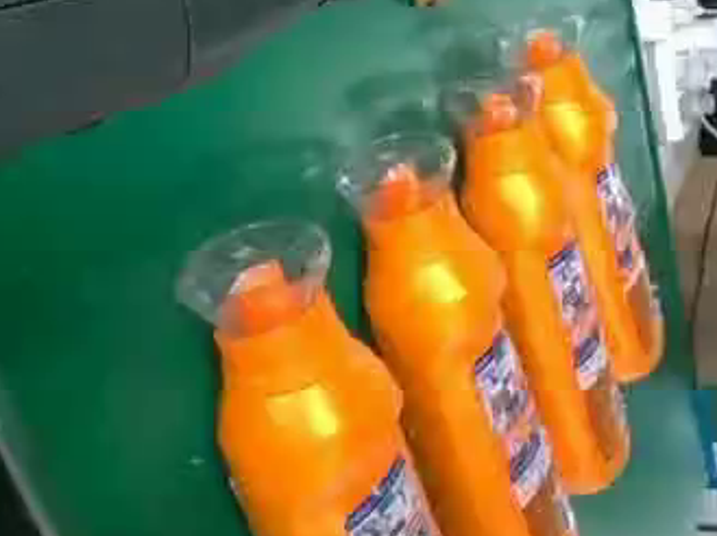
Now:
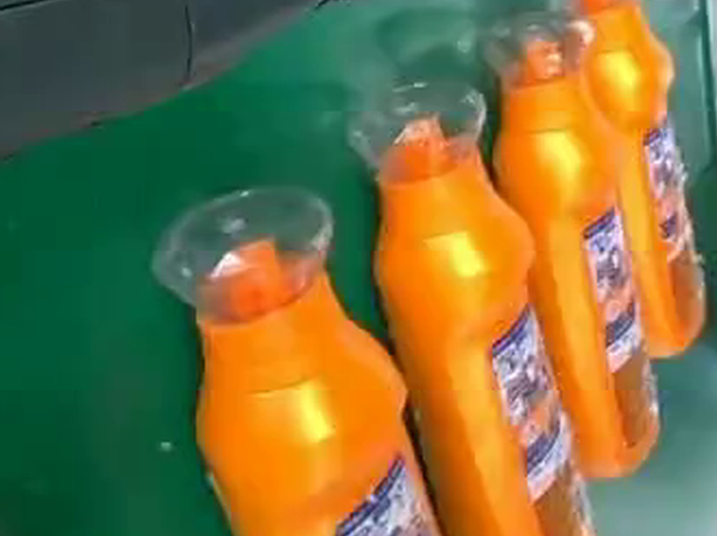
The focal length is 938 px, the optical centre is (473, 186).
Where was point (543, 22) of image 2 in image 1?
[497, 78]
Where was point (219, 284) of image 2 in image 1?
[234, 301]
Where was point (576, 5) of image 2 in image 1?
[524, 62]
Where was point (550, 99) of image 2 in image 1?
[509, 144]
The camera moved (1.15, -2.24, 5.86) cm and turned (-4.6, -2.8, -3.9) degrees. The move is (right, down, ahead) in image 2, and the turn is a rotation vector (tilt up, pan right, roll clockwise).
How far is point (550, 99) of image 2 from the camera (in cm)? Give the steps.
Same point in image 1: (509, 144)
Lens distortion: small
With the camera's turn undone = (509, 144) rotated by (4.6, 2.8, 3.9) degrees = (561, 72)
Shift in y = 72 - 99 = -27 px
Pixels from centre = 72 - 186 = -114 px
Depth = (focal length * move down - pixels from centre * move ahead) / shift = (938 * (-2.24) - (-114) * 5.86) / (-27) = (-2101.12 - (-668.04)) / (-27) = -1433.08 / (-27) = 53.1 cm
